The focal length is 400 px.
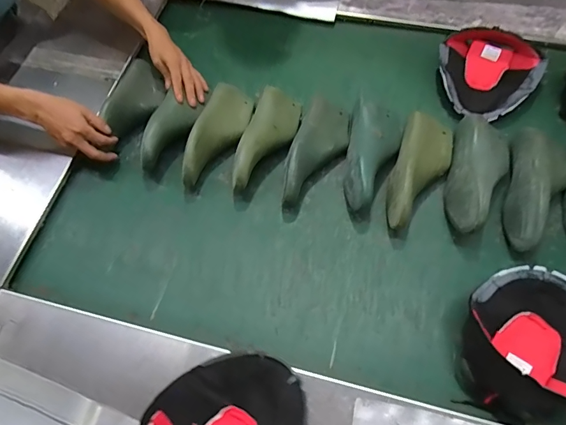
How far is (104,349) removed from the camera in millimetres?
620

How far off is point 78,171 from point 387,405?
69.5 centimetres

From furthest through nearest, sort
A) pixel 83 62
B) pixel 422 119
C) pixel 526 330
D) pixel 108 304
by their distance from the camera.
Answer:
1. pixel 83 62
2. pixel 422 119
3. pixel 108 304
4. pixel 526 330

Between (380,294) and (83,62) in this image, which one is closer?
(380,294)

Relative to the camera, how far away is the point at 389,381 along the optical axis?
0.615 m

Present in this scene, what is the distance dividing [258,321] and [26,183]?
0.524 m

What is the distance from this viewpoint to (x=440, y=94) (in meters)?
0.823

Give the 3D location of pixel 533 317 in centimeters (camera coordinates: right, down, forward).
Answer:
(38.9, 16.3, 61.5)

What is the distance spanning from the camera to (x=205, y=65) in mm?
929

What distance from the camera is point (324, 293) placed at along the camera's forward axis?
66.7 cm

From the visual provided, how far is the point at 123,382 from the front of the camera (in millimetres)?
607

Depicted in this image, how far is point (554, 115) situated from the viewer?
2.607 feet

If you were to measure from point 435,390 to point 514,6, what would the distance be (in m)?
0.840

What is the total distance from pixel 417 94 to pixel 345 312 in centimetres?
49.9

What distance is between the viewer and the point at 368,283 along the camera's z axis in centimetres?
67.6

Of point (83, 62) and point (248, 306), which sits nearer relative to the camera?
point (248, 306)

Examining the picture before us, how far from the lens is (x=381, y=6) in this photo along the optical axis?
3.060 feet

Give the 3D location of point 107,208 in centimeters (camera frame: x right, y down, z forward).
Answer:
(-33.7, -0.7, 76.1)

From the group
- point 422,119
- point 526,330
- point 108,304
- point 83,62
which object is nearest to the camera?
point 526,330

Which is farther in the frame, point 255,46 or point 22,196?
point 255,46

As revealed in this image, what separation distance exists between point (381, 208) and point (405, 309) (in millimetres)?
189

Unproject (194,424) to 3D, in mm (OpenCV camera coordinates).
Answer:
(-113, 269, 503)

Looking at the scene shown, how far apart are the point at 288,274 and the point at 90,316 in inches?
12.94
